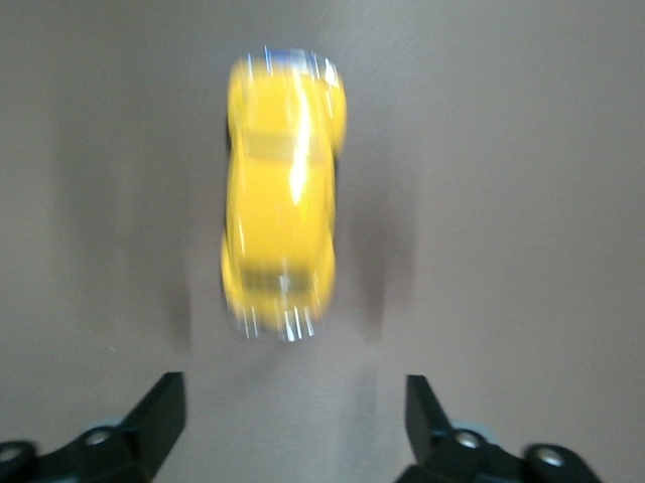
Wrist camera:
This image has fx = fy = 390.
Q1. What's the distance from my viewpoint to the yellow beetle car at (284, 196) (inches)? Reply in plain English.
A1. The yellow beetle car at (284, 196) has a depth from the camera of 5.4 inches.

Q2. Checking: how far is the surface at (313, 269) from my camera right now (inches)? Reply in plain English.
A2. In this image, the depth of the surface at (313, 269) is roughly 5.7 inches.

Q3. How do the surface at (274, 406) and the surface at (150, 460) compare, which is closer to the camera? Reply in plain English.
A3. Looking at the surface at (274, 406) and the surface at (150, 460), the camera sits closer to the surface at (150, 460).

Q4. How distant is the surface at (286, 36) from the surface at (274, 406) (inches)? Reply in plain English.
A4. The estimated distance from the surface at (286, 36) to the surface at (274, 406) is 6.5 inches.

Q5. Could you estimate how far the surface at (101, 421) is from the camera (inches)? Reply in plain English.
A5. In camera coordinates, the surface at (101, 421) has a depth of 6.8 inches.

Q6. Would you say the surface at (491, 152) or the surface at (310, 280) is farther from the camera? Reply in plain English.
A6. Of the surface at (491, 152) and the surface at (310, 280), the camera is farther from the surface at (491, 152).

